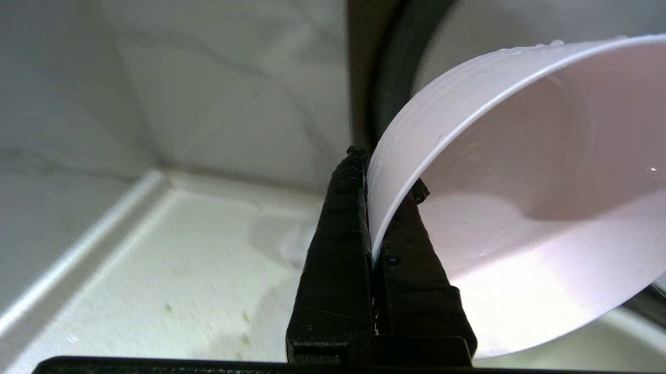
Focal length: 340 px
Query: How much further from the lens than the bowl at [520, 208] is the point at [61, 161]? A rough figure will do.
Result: Roughly 267 mm farther from the camera.
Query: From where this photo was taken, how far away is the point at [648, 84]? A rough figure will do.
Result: It's about 111 mm away.
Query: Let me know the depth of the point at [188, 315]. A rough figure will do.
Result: Depth: 420 mm.
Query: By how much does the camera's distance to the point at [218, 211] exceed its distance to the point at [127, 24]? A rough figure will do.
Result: Looks like 108 mm.
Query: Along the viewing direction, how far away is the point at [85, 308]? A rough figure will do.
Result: It's roughly 419 mm from the lens.
